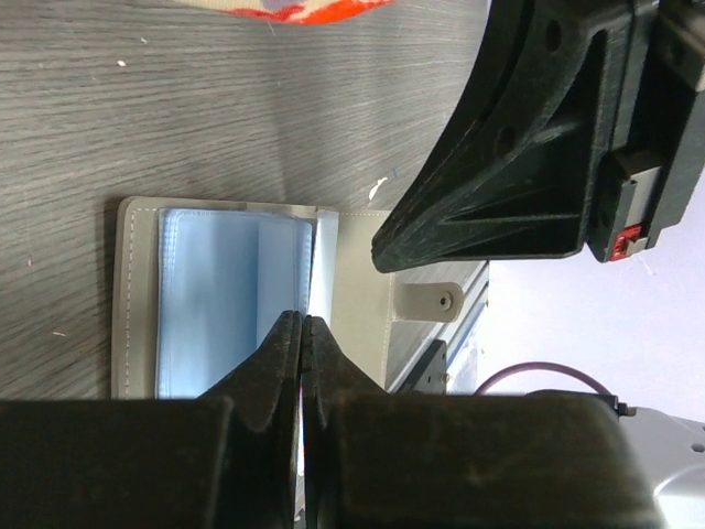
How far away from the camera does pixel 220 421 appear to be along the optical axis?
33mm

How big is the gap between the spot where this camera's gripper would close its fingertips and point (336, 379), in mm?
60

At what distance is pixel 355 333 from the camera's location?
20.0 centimetres

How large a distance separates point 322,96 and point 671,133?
0.474 ft

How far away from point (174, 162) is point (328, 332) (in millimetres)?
80

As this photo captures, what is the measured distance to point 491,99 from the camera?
15.8 centimetres

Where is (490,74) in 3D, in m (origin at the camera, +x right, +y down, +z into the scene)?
(0.044, -0.061, 0.157)

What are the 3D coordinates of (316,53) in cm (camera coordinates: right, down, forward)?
(-1.7, -9.9, 22.3)

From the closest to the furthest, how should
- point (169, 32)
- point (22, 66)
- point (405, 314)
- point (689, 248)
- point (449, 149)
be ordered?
point (22, 66) < point (169, 32) < point (449, 149) < point (405, 314) < point (689, 248)

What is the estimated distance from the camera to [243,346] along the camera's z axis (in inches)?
6.64

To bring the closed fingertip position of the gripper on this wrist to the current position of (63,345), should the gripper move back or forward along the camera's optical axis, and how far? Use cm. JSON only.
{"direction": "back", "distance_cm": 2.4}

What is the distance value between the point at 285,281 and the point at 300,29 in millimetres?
117

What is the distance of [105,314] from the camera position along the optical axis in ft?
0.444

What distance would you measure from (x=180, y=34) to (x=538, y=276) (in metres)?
0.543

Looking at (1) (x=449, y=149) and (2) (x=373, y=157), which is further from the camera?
(2) (x=373, y=157)

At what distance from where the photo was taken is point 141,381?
5.63 inches

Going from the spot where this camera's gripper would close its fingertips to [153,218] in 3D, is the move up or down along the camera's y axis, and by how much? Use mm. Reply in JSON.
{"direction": "up", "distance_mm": 33}

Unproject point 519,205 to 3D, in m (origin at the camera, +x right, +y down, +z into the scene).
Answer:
(0.060, -0.022, 0.180)

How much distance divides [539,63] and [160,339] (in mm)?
137

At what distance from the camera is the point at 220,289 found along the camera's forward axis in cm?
16.1

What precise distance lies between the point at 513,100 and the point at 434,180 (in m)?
0.041

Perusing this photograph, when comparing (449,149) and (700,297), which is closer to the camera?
(449,149)

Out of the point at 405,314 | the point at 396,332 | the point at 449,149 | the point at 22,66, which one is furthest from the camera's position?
the point at 396,332

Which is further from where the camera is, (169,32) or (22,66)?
(169,32)

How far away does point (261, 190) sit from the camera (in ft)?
0.646

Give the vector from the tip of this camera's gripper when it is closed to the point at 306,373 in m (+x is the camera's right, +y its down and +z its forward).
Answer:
(0.008, 0.003, -0.054)

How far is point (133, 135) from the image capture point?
0.138 m
